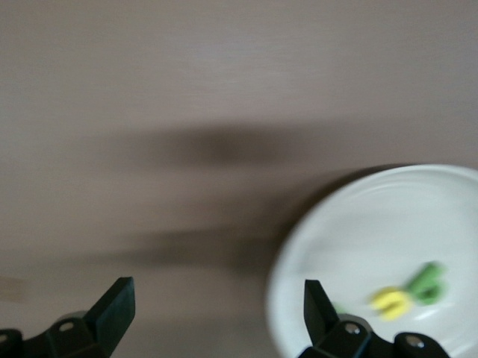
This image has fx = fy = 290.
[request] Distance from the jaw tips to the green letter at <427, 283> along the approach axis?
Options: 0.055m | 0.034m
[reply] 0.055m
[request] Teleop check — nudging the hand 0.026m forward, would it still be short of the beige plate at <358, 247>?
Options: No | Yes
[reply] Yes
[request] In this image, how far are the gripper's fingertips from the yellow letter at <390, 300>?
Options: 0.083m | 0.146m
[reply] 0.146m
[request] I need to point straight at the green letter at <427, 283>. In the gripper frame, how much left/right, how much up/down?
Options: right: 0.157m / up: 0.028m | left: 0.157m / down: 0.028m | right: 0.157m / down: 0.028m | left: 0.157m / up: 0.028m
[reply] right: 0.157m / down: 0.028m
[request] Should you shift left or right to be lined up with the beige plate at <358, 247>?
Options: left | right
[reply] right
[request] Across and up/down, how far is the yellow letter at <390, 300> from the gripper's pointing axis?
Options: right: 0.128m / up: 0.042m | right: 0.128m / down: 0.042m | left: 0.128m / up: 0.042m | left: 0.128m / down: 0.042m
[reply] right: 0.128m / down: 0.042m
